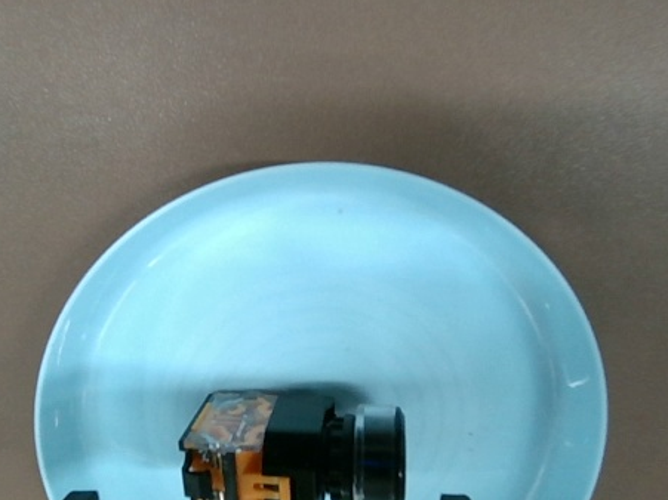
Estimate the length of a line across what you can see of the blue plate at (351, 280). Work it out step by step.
Real size ≈ 18.2 cm
Edge pixels: (36, 409), (605, 409)
Size in pixels = 605 - 36 = 569 px
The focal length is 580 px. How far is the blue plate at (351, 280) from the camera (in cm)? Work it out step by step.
Distance = focal length * real size / size in pixels = 580 * 18.2 / 569 = 18.6 cm
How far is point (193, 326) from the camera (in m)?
0.193
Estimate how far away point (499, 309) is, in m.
0.189
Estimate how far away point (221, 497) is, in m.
0.175
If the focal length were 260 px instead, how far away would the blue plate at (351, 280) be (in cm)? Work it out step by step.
Distance = focal length * real size / size in pixels = 260 * 18.2 / 569 = 8.3 cm
